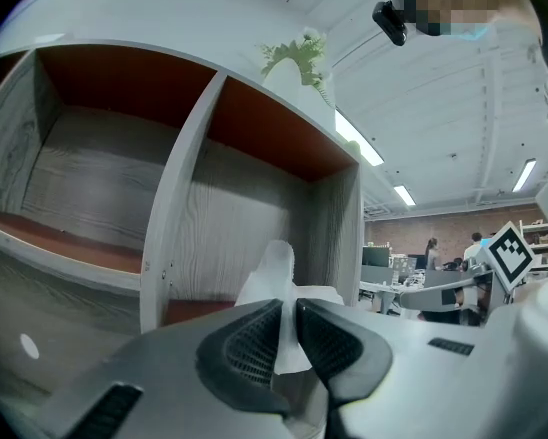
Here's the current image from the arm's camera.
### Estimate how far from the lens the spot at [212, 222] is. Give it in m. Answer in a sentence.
It's 0.229m away.

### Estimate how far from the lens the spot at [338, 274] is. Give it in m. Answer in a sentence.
It's 0.233m away.

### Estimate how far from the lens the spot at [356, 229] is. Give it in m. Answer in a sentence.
It's 0.223m away.

